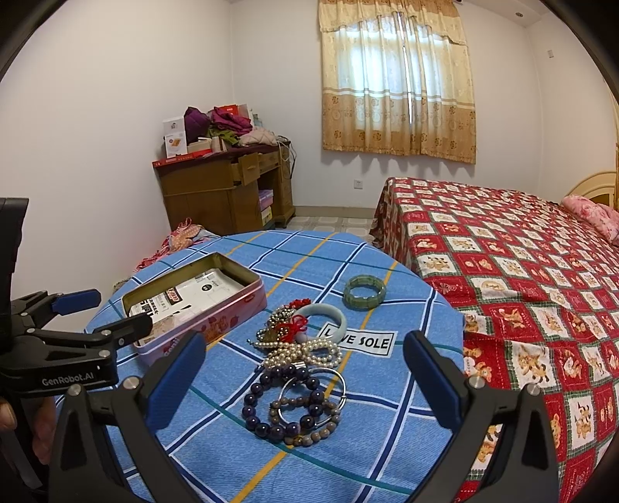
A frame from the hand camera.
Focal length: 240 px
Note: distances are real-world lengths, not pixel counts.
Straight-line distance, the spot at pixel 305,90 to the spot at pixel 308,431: 240.7cm.
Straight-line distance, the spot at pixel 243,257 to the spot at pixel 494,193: 144.7cm.
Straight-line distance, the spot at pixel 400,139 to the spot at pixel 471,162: 75.1cm.
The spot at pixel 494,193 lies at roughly 103.0cm from the camera.
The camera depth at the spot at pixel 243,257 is 47.0cm.
